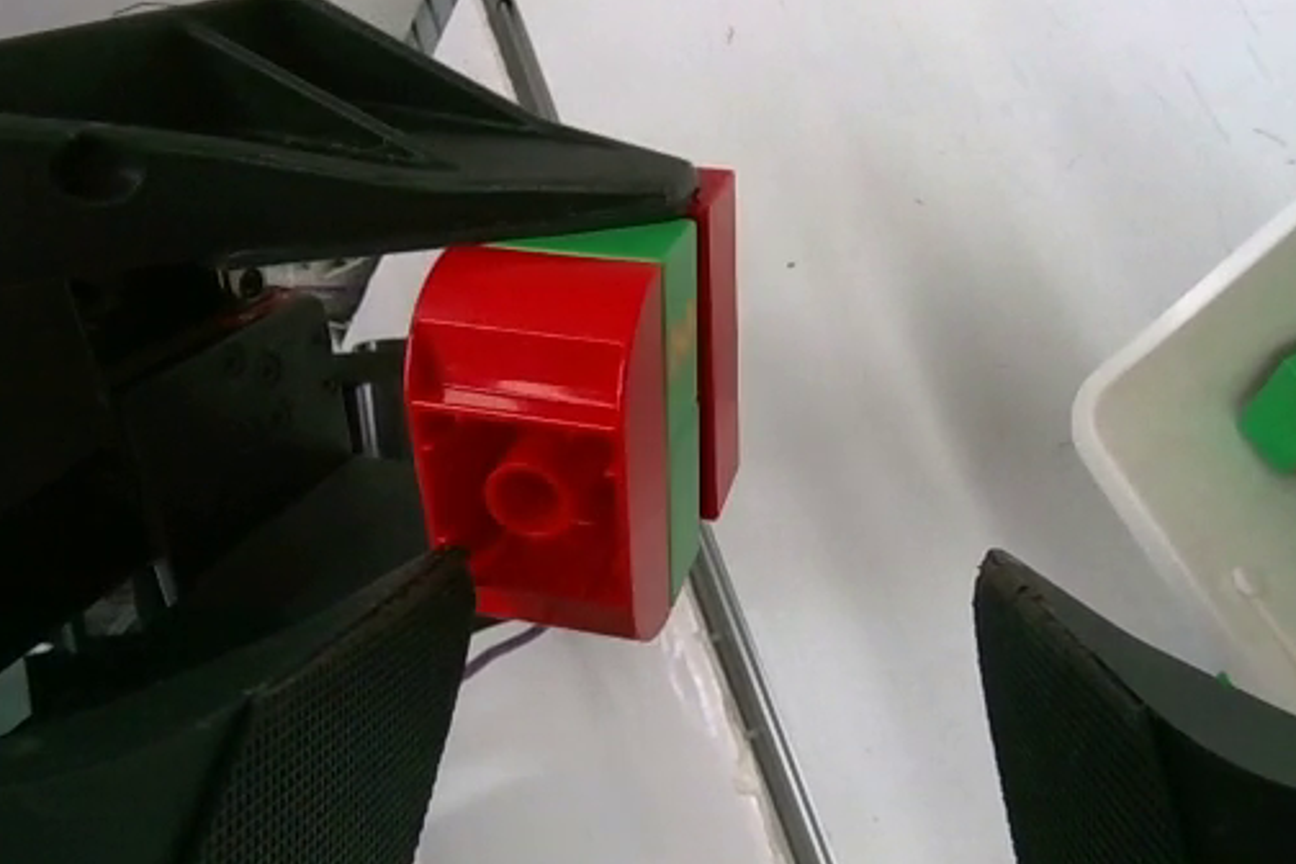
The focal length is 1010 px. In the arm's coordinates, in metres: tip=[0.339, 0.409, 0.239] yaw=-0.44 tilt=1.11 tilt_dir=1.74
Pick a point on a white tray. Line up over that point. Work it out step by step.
White tray: pixel (1176, 471)
Where the gripper would land: (1157, 508)
Gap right in the image ≈ -0.004 m
Gap up in the image ≈ 0.008 m
Image right, in the arm's axes = (cos(yaw), sin(yaw)) = (cos(-0.44), sin(-0.44)) = (0.905, -0.426)
Image up, in the arm's axes = (-sin(yaw), cos(yaw)) = (0.426, 0.905)
Move = gap right × image right + gap up × image up = -0.004 × (0.905, -0.426) + 0.008 × (0.426, 0.905) = (0.000, 0.009) m
Target = tip + move = (0.339, 0.409) + (0.000, 0.009) = (0.339, 0.418) m
Length of the move = √(0.000² + 0.009²) = 0.009 m
Already lined up (within 0.02 m)? 0.009 < 0.02, so yes
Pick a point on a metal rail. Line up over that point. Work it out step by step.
Metal rail: pixel (790, 803)
Where the gripper would land: (1157, 508)
Gap right in the image ≈ -0.231 m
Gap up in the image ≈ -0.171 m
Image right, in the arm's axes = (cos(yaw), sin(yaw)) = (cos(-0.44), sin(-0.44)) = (0.905, -0.426)
Image up, in the arm's axes = (-sin(yaw), cos(yaw)) = (0.426, 0.905)
Move = gap right × image right + gap up × image up = -0.231 × (0.905, -0.426) + (-0.171) × (0.426, 0.905) = (-0.282, -0.056) m
Target = tip + move = (0.339, 0.409) + (-0.282, -0.056) = (0.057, 0.353) m
Length of the move = √((-0.282)² + (-0.056)²) = 0.288 m
Already lined up (within 0.02 m)? 0.288 ≥ 0.02, so no
